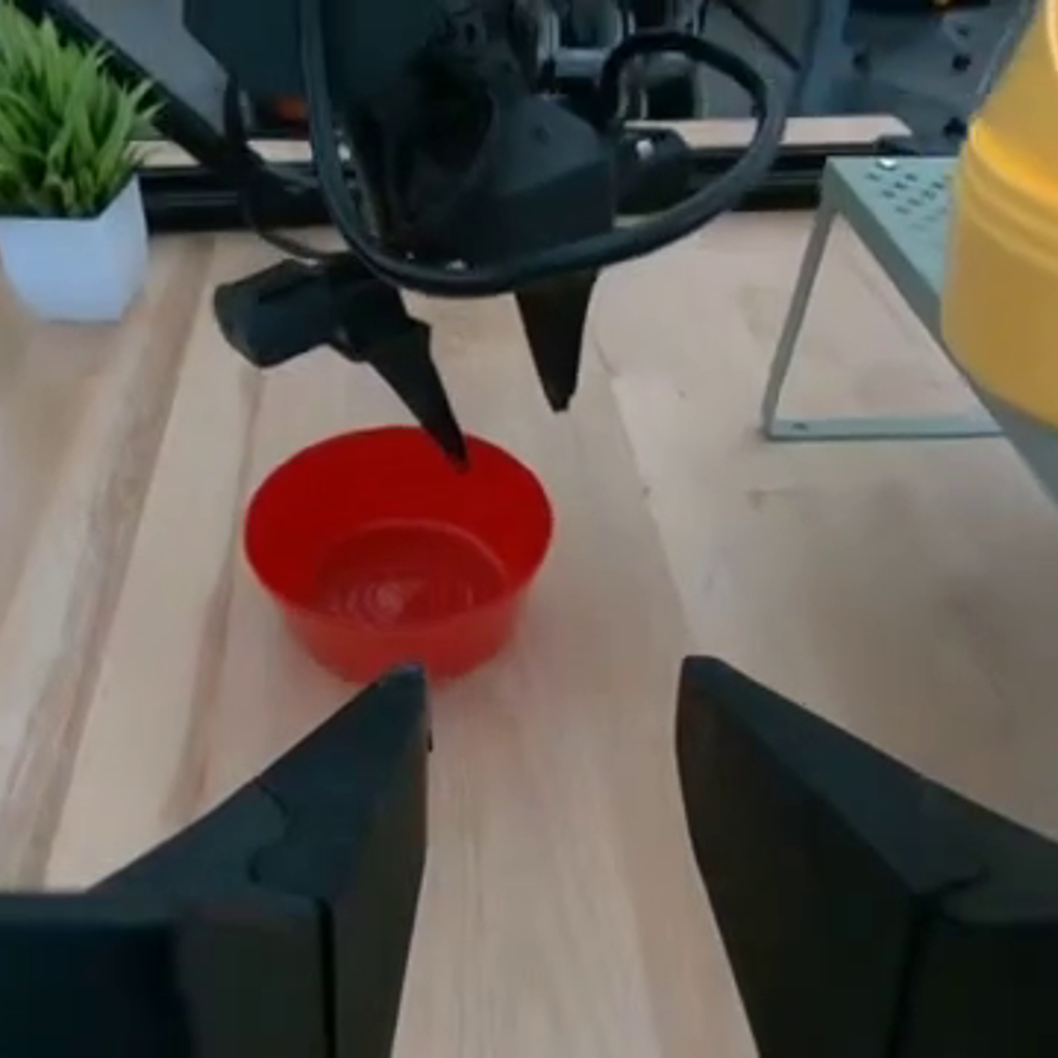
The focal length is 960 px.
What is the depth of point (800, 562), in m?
0.41
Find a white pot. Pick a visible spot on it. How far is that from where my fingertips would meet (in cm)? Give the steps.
Where the fingertips would meet: pixel (547, 695), depth ≈ 10.9 cm
White pot: pixel (74, 263), depth ≈ 53.7 cm
Forward = object depth - fingertip depth = 53.7 - 10.9 = 42.8 cm
Right of the fingertips ≈ -22.6 cm
Down from the fingertips ≈ -17.1 cm
Distance = √(forward² + right² + down²) = √(42.8² + (-22.6)² + (-17.1)²) = 51.3 cm
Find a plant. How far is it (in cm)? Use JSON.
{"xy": [48, 127], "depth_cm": 48.7}
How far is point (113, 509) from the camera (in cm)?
44.1
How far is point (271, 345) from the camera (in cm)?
31.5
